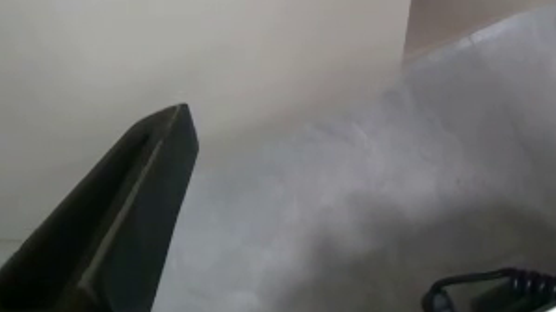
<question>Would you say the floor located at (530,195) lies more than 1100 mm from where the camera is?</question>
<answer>No.</answer>
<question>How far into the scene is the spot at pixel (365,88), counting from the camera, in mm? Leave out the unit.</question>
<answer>562</answer>
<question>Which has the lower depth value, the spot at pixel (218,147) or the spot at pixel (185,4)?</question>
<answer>spot at pixel (185,4)</answer>
